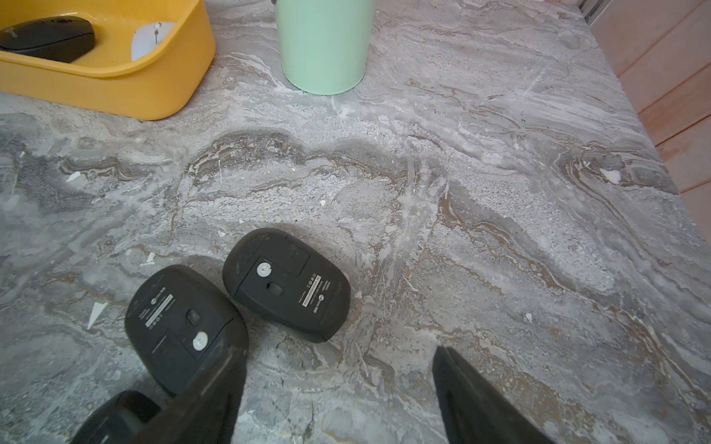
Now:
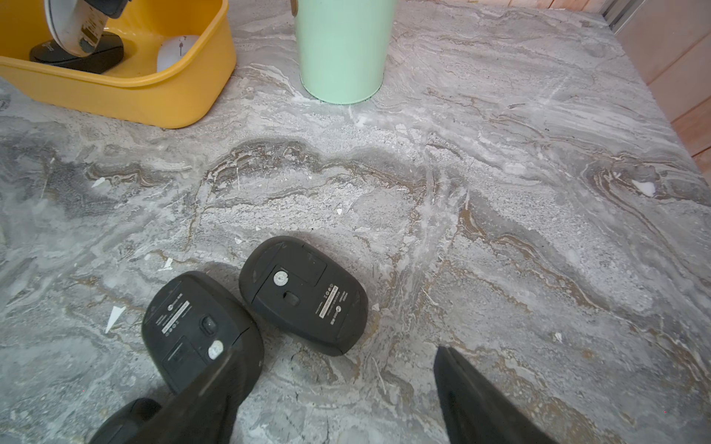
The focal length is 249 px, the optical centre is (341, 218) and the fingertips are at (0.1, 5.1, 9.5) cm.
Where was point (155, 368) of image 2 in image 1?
[140, 362]
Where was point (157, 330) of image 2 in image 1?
[141, 324]
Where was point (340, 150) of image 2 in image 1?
[323, 141]
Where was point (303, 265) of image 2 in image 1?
[286, 256]
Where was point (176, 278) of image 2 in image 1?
[158, 272]
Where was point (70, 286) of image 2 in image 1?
[47, 283]
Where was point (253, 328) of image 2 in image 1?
[237, 318]
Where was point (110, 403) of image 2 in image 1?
[95, 397]
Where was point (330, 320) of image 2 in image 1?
[313, 309]
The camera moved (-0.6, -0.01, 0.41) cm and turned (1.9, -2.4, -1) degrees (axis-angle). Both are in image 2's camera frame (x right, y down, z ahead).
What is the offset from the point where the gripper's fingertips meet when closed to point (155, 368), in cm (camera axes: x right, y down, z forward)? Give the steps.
Same point in image 1: (140, 362)
Lens distortion: small
With the camera's turn undone = (140, 362) rotated by (-1.9, 2.4, 1) degrees = (151, 365)
Disparity in x = 151 - 155 = -4 px, too small to triangulate
Estimated depth ≈ 18.5 cm
Right of the camera ≈ -13.8 cm
Down from the camera ≈ 10.4 cm
Offset = (right, down, depth) - fingertips = (-13.8, 10.4, 18.5) - (0.1, 5.1, 9.5) = (-13.9, 5.3, 9.0) cm
Between the fingers? no
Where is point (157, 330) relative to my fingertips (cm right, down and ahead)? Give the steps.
Same point in image 1: (141, 324)
Lens distortion: small
With the camera's turn undone = (141, 324) rotated by (-1.9, 2.4, 1) degrees = (153, 327)
Disparity in x = 153 - 157 = -4 px, too small to triangulate
Estimated depth ≈ 16.7 cm
Right of the camera ≈ -12.3 cm
Down from the camera ≈ 7.0 cm
Offset = (right, down, depth) - fingertips = (-12.3, 7.0, 16.7) - (0.1, 5.1, 9.5) = (-12.4, 1.9, 7.2) cm
Between the fingers? no
